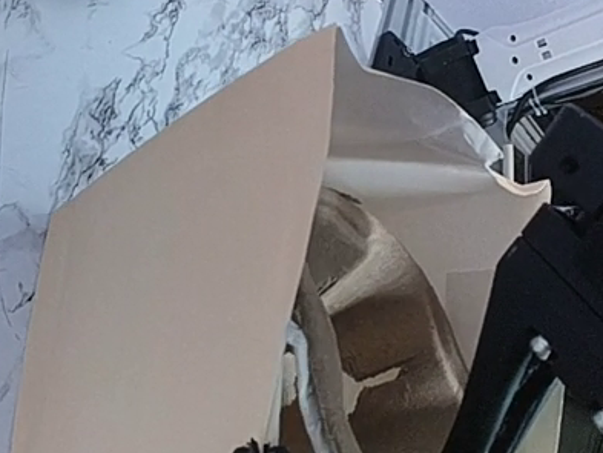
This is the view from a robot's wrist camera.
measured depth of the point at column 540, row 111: 28.5 inches
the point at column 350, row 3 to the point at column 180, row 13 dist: 8.9 inches
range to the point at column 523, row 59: 15.5 inches
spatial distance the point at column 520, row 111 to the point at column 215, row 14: 20.3 inches
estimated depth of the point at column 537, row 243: 3.6 inches
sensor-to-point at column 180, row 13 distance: 15.7 inches
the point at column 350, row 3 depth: 21.4 inches
